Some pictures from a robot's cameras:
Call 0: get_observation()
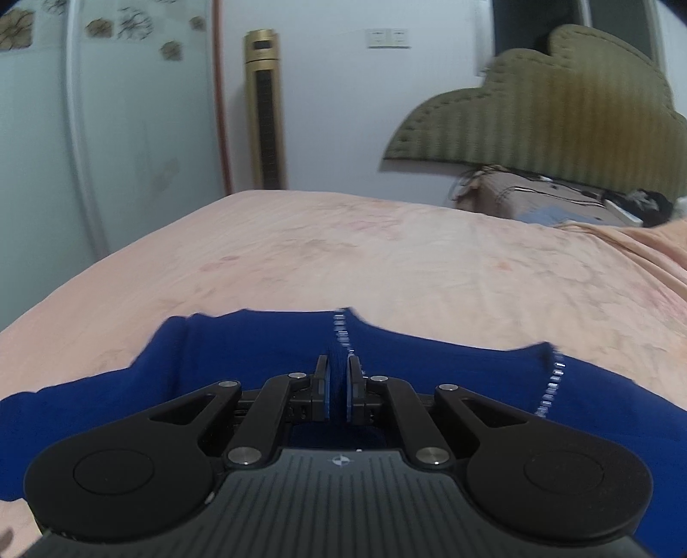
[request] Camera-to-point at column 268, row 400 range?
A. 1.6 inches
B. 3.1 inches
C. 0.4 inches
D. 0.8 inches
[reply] B
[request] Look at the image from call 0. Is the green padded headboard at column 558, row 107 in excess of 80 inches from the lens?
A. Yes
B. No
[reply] B
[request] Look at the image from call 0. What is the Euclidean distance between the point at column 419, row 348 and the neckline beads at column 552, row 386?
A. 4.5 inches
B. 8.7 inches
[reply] A
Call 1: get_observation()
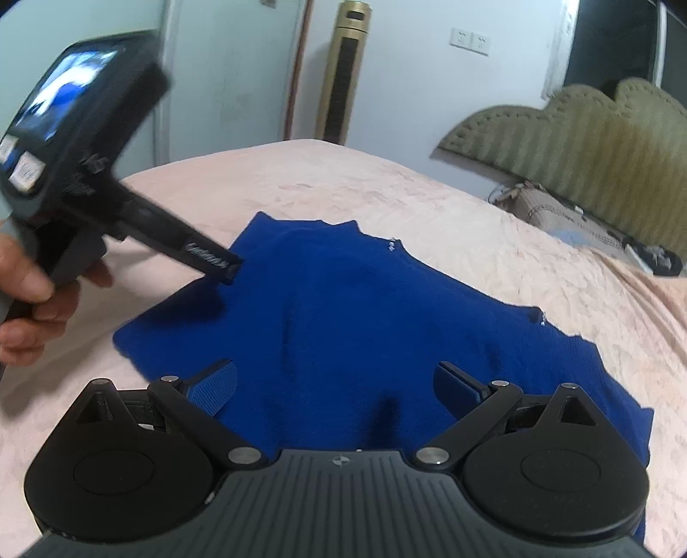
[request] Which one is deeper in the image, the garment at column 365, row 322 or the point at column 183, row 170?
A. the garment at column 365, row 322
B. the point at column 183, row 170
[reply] B
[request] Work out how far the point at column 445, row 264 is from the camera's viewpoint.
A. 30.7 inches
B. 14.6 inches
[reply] B
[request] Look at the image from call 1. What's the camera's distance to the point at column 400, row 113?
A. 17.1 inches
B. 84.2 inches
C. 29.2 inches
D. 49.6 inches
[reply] D
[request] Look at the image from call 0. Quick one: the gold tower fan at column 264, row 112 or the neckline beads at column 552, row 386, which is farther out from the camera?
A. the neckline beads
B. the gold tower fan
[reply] B
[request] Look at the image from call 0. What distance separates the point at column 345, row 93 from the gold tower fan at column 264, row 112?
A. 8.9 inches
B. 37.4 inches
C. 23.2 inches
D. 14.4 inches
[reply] D
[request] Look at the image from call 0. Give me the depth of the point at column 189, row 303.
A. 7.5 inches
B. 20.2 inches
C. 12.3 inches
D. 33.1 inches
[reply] C
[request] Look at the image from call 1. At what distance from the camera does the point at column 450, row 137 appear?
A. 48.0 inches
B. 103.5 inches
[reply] A
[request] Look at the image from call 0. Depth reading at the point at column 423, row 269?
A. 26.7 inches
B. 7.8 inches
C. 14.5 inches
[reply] C
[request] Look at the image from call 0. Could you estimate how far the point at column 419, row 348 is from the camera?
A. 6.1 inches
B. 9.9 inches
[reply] B
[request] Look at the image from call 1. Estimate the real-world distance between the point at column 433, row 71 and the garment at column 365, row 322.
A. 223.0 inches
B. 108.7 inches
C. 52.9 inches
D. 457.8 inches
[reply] C
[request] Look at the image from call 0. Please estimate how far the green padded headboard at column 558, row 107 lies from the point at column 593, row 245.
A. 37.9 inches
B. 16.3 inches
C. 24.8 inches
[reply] A
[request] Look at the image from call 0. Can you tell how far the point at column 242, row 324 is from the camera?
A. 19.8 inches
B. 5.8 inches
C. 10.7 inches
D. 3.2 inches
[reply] C
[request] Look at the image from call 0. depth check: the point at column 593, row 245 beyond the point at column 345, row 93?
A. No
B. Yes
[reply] A
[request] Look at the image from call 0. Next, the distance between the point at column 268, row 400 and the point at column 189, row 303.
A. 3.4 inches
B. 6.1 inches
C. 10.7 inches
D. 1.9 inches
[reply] C
